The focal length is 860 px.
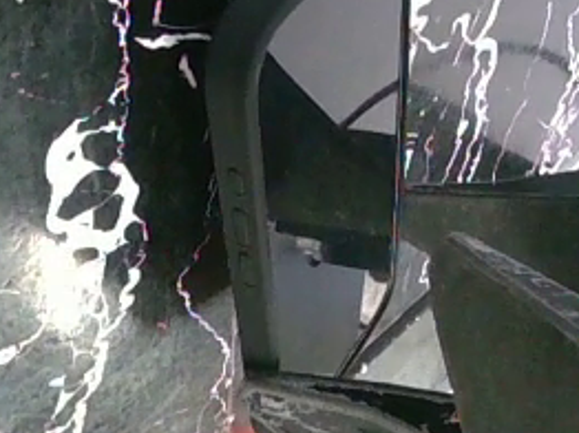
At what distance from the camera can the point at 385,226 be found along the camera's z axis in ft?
0.883

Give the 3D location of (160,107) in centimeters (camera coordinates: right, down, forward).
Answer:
(-2.9, -2.5, 19.3)

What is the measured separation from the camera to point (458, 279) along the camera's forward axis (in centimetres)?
14.0

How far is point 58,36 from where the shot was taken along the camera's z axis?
15.8cm

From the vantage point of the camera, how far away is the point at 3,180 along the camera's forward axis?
0.546 ft

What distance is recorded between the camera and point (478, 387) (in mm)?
132

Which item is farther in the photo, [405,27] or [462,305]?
[405,27]

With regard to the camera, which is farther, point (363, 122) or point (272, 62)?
point (363, 122)

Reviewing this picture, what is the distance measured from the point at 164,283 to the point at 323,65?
8.2cm

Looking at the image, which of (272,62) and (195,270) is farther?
(195,270)

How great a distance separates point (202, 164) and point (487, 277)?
0.347ft

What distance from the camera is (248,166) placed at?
0.569 ft

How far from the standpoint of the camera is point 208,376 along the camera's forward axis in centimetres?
28.6

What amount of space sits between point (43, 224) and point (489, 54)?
0.204 m

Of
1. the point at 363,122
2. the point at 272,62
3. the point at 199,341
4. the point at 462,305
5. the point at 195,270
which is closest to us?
the point at 462,305

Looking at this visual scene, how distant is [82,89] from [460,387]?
91 millimetres

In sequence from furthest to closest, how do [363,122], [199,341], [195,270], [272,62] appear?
[199,341], [195,270], [363,122], [272,62]

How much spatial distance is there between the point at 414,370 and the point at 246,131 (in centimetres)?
31.8

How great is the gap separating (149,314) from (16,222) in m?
0.069

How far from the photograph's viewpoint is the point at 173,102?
0.196 meters

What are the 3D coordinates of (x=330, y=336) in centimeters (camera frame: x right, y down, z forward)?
(1.1, 3.5, 26.0)

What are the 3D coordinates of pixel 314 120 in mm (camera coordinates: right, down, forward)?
(5, -22, 193)

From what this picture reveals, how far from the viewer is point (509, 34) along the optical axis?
334 millimetres
